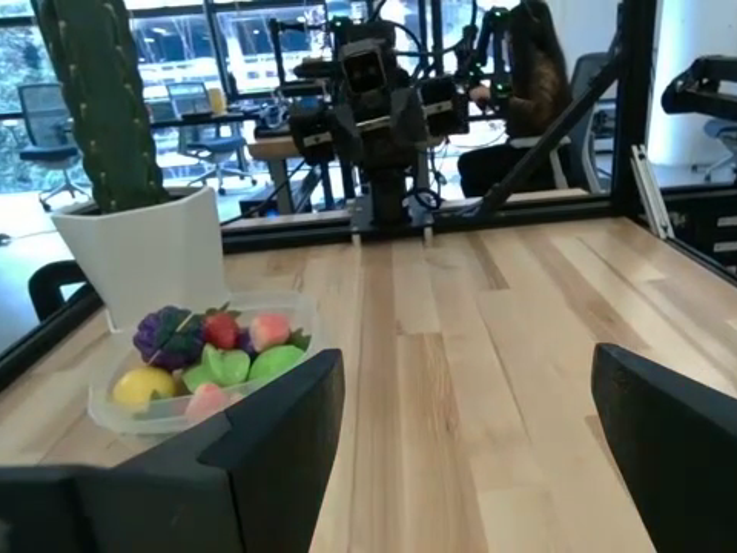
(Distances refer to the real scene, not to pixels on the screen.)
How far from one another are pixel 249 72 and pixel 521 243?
408.5 centimetres

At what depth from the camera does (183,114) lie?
4308 millimetres

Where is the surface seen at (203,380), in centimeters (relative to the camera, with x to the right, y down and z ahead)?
(-11.8, 7.5, 37.3)

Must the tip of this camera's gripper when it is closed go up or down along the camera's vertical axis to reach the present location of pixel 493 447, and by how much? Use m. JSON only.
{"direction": "down", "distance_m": 0.097}

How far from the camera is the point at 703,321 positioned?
435mm

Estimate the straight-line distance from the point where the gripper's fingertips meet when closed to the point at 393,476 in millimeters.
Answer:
238

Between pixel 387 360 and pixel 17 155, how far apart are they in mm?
5402

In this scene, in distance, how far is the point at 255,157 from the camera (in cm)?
218.4

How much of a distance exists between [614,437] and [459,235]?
660 millimetres

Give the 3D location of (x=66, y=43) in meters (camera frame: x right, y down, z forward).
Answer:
(-0.250, -0.194, 0.441)

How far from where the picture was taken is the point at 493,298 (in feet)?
1.746

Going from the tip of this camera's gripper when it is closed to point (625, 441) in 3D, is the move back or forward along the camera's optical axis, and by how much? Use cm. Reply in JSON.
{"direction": "back", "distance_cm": 2.2}

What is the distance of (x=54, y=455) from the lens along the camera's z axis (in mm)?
386

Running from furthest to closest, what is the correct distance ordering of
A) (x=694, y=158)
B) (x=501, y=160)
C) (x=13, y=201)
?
(x=13, y=201) > (x=694, y=158) > (x=501, y=160)

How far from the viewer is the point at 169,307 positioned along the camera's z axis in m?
0.406

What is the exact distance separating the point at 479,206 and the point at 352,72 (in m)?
0.312

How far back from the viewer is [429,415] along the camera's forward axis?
0.370 meters

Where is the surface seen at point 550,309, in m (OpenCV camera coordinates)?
(0.187, 0.034, 0.495)

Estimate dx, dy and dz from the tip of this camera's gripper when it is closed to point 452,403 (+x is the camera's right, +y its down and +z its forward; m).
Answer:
(0.044, 0.078, 0.272)

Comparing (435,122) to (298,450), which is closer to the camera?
(298,450)

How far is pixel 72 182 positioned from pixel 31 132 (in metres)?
0.494

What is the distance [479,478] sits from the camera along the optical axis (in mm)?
307

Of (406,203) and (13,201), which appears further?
(13,201)

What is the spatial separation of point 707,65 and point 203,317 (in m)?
0.797

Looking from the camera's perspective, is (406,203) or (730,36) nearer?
(406,203)

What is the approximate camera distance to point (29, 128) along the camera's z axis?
4.635m

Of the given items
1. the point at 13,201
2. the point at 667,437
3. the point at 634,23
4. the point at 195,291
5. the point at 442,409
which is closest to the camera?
the point at 667,437
